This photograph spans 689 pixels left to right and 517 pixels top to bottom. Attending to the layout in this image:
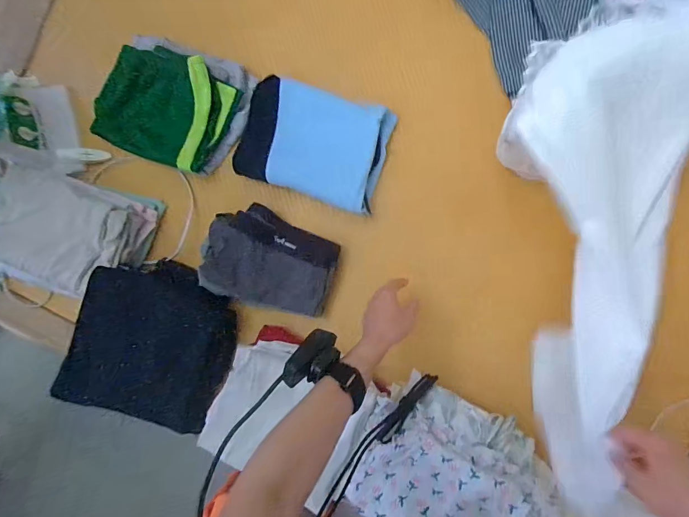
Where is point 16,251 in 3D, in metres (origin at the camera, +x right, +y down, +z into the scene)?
(-0.575, -0.012, 0.775)

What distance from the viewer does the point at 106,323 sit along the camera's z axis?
2.397 feet

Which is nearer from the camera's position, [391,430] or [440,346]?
[391,430]

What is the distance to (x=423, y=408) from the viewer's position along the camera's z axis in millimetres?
575

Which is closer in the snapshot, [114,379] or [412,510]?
[412,510]

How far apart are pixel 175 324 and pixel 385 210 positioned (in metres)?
0.477

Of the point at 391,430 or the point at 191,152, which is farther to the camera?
the point at 191,152

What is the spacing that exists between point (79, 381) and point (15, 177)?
385 millimetres

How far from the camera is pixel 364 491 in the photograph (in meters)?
0.567

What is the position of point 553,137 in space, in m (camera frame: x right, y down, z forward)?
(0.252, -0.145, 0.445)

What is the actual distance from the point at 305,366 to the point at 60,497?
56.5 cm

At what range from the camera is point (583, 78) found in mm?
432

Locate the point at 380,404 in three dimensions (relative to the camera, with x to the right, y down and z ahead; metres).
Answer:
(0.058, 0.224, 0.602)

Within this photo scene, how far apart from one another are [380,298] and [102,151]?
2.273ft

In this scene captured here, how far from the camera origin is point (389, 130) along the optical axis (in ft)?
2.201

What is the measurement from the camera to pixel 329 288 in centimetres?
68.8

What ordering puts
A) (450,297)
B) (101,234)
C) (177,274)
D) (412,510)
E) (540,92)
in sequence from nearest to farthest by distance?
(540,92) → (412,510) → (450,297) → (101,234) → (177,274)

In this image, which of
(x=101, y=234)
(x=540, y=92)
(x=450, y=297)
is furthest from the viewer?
(x=101, y=234)

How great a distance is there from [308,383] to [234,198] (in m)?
0.408

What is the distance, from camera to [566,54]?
17.18 inches

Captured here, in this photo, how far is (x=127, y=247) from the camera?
0.741m

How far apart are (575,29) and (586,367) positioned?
531mm

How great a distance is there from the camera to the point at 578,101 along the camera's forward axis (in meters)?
0.435
